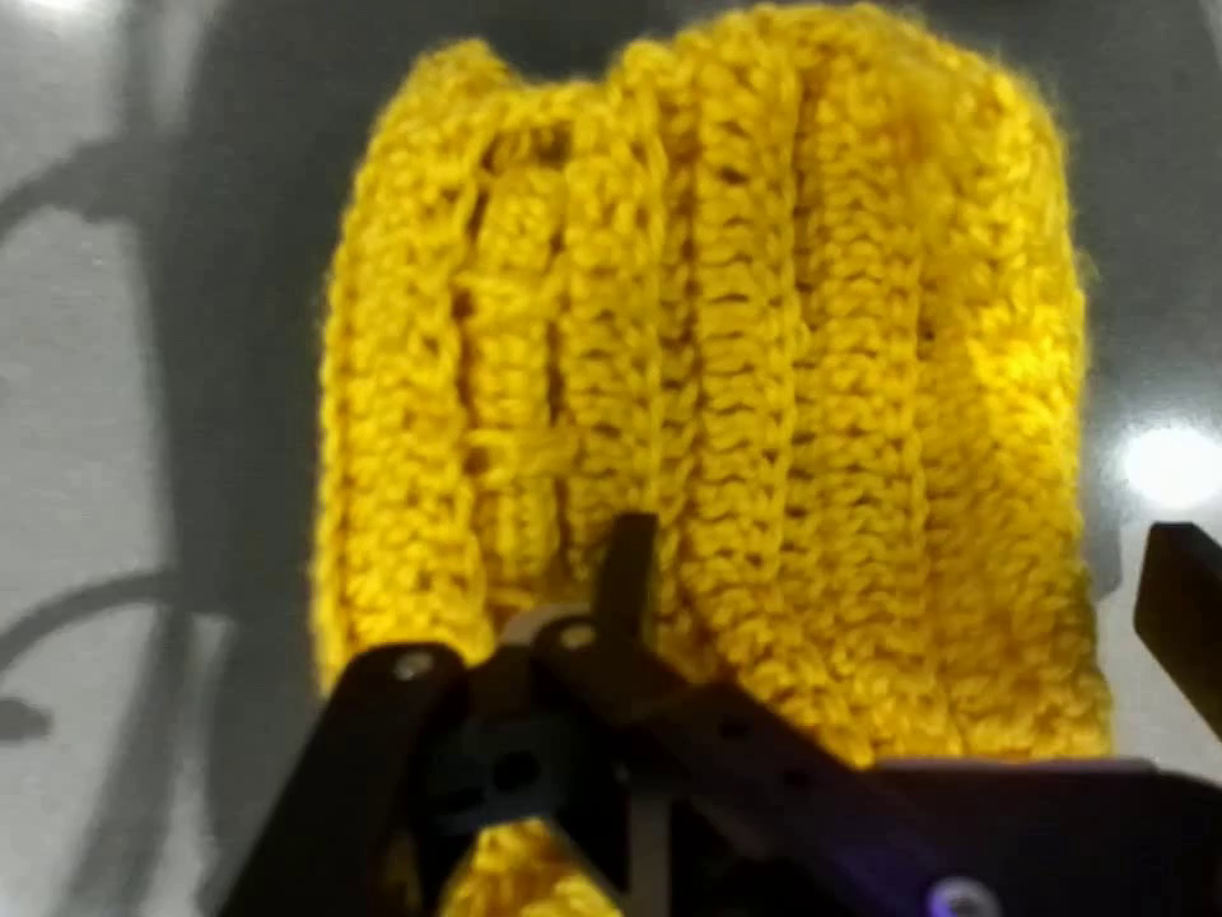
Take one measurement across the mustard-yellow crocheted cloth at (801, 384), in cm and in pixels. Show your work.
True size ≈ 13.1 cm
Opposite edges: (320, 402), (1083, 375)
Size in the image = √((1083 − 320)² + (402 − 375)²) = 763 px
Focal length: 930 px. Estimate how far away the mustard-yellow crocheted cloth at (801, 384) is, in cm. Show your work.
Depth = focal length × true size ÷ size in the image = 930 × 13.1 ÷ 763 = 16.0 cm
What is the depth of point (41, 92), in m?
0.182
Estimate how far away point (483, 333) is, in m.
0.152
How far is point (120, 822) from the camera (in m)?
0.180
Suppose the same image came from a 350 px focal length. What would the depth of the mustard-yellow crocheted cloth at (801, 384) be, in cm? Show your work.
Depth = focal length × true size ÷ size in the image = 350 × 13.1 ÷ 763 = 6.0 cm
